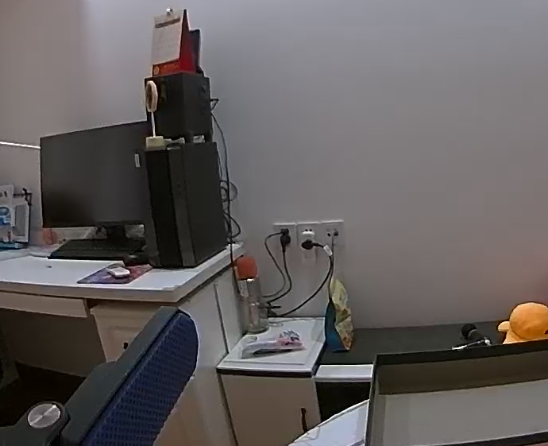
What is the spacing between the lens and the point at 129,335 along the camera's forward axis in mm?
1339

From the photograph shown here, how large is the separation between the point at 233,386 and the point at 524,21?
4.979ft

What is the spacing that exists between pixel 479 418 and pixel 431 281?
3.617 feet

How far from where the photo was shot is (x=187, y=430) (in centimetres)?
137.2

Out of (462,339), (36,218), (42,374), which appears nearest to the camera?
(462,339)

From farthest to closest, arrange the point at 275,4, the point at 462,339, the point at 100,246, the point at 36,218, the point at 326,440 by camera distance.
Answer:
1. the point at 36,218
2. the point at 100,246
3. the point at 275,4
4. the point at 462,339
5. the point at 326,440

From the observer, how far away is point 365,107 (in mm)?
1583

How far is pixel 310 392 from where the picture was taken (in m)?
1.385

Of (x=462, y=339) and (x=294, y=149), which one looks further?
(x=294, y=149)

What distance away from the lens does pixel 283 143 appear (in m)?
1.686

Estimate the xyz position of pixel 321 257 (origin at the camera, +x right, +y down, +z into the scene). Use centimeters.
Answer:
(16.2, 11.8, 169.6)

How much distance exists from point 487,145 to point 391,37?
48.9cm

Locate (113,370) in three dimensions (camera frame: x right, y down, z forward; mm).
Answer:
(-35, 31, 97)

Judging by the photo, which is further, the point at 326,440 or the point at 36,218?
the point at 36,218

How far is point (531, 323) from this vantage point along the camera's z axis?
1267 mm

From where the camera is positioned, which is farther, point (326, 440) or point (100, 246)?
point (100, 246)

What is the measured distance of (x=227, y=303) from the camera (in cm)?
159.0

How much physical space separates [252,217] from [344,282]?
0.399 meters

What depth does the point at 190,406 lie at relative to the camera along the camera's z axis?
4.424 ft

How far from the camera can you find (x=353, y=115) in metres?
1.599

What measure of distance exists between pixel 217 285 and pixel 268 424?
0.460 meters

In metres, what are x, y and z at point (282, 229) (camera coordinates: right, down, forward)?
(0.029, 0.022, 1.732)

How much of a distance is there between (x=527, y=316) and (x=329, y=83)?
993 millimetres
